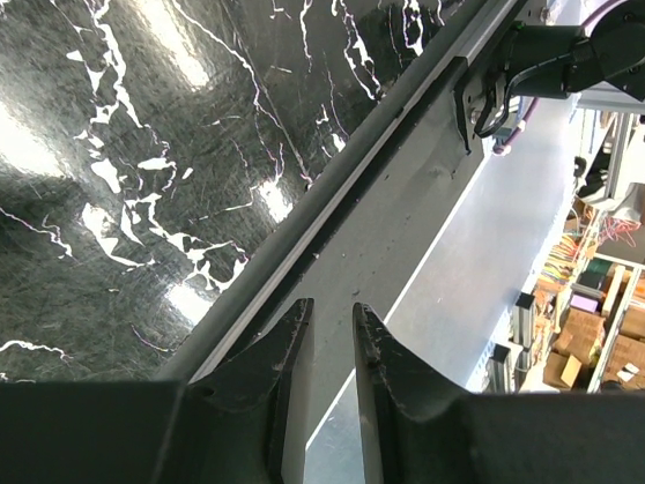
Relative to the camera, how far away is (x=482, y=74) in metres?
0.39

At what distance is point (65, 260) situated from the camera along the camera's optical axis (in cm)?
17.3

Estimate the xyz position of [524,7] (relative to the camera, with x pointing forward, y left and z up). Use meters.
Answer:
(0.424, -0.193, 0.224)

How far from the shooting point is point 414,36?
0.31 meters

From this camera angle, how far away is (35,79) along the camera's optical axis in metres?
0.15

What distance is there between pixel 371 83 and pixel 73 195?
0.635ft

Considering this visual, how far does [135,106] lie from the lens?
179 mm

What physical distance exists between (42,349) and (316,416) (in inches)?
8.53

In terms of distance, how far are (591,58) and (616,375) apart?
3.27 metres

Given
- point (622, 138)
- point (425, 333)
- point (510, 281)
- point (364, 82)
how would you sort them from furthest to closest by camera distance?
point (622, 138)
point (510, 281)
point (425, 333)
point (364, 82)

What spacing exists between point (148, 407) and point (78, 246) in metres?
0.16

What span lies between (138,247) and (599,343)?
11.956 feet

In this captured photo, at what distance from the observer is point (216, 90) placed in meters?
0.20

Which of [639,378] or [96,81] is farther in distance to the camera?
[639,378]

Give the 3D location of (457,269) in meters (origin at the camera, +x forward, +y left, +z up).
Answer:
(0.495, -0.150, -0.031)

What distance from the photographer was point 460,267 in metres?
0.50

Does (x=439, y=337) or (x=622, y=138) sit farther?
(x=622, y=138)

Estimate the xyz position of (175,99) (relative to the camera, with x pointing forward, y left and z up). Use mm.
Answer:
(190, 61, 59)

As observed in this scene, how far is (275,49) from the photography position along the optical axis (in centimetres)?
22.4

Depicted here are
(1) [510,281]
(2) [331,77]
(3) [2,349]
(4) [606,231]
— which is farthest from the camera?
(4) [606,231]

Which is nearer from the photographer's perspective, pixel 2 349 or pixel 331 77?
pixel 2 349

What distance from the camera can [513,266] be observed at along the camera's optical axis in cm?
68.9

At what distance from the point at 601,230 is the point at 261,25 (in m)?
3.89
